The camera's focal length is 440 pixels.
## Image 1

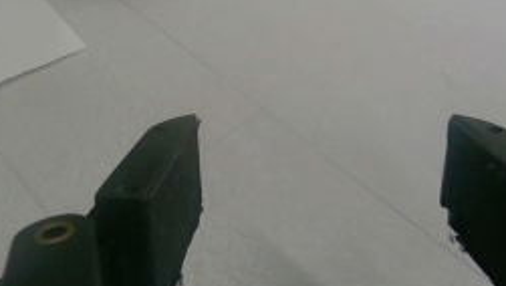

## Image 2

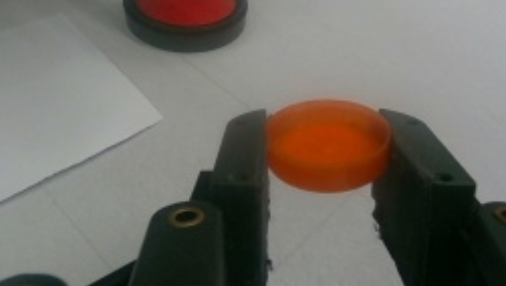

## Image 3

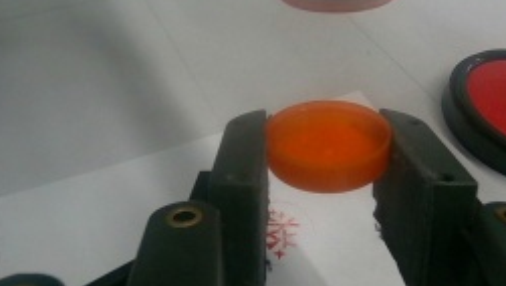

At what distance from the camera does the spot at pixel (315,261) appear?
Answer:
Approximately 142 millimeters.
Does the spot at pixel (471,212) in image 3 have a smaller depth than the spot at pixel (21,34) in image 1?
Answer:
Yes.
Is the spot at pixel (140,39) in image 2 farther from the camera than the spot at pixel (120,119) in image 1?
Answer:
Yes.
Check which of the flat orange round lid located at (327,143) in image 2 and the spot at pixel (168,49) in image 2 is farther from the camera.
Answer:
The spot at pixel (168,49) in image 2.
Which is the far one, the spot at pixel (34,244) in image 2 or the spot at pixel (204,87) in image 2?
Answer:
The spot at pixel (204,87) in image 2.
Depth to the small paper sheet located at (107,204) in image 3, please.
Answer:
Approximately 155 millimeters.
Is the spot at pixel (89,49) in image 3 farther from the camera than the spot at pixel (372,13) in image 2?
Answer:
No.
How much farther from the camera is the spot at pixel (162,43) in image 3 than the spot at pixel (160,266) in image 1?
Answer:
137 millimeters.
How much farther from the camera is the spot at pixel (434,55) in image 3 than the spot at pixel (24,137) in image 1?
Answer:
32 millimeters.
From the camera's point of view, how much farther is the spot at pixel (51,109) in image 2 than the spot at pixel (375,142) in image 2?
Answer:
Approximately 119 millimeters.
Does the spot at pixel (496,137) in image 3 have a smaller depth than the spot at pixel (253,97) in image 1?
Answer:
Yes.
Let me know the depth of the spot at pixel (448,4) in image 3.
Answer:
Approximately 238 millimeters.
